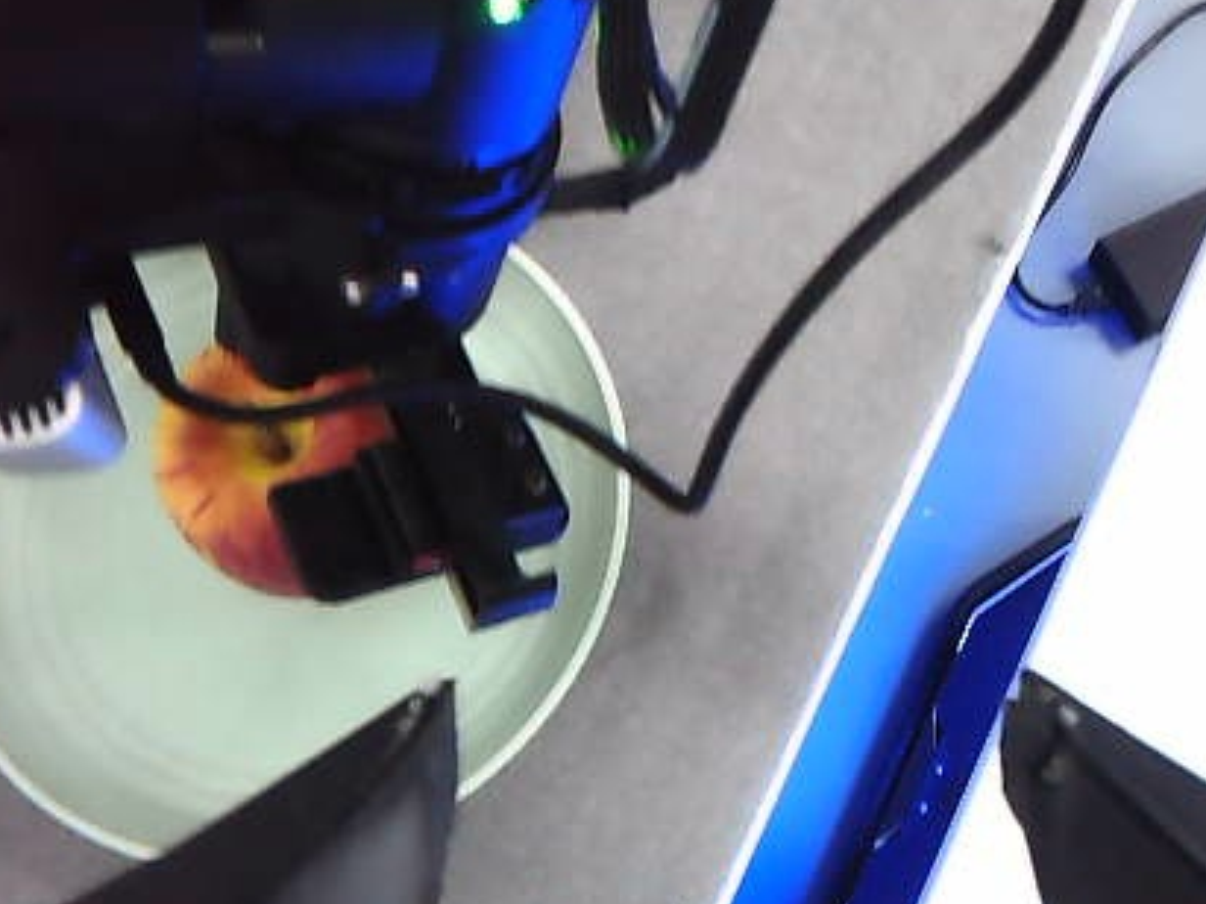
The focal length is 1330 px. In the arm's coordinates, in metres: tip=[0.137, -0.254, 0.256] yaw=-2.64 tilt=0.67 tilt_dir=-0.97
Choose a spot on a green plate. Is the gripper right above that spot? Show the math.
Green plate: at (142, 691)
Going straight down, the gripper lands at: (831, 861)
Offset right in the picture ≈ -0.188 m
Offset up in the picture ≈ 0.037 m
Picture right, in the arm's axes = (cos(yaw), sin(yaw)) = (cos(-2.64), sin(-2.64)) = (-0.877, -0.481)
Picture up, in the arm's axes = (-sin(yaw), cos(yaw)) = (0.481, -0.877)
Move = offset right * picture right + offset up * picture up = -0.188 * (-0.877, -0.481) + 0.037 * (0.481, -0.877) = (0.183, 0.058) m
New position = tip + move = (0.137, -0.254) + (0.183, 0.058) = (0.320, -0.196) m
Length of the move = sqrt(0.183^2 + 0.058^2) = 0.192 m
Lined up (within 0.02 m)? 0.192 >= 0.02, so no
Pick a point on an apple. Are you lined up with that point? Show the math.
Apple: at (215, 471)
Going straight down, the gripper lands at: (831, 861)
Offset right in the picture ≈ -0.139 m
Offset up in the picture ≈ 0.080 m
Picture right, in the arm's axes = (cos(yaw), sin(yaw)) = (cos(-2.64), sin(-2.64)) = (-0.877, -0.481)
Picture up, in the arm's axes = (-sin(yaw), cos(yaw)) = (0.481, -0.877)
Move = offset right * picture right + offset up * picture up = -0.139 * (-0.877, -0.481) + 0.080 * (0.481, -0.877) = (0.160, -0.003) m
New position = tip + move = (0.137, -0.254) + (0.160, -0.003) = (0.297, -0.257) m
Length of the move = sqrt(0.160^2 + (-0.003)^2) = 0.160 m
Lined up (within 0.02 m)? 0.160 >= 0.02, so no
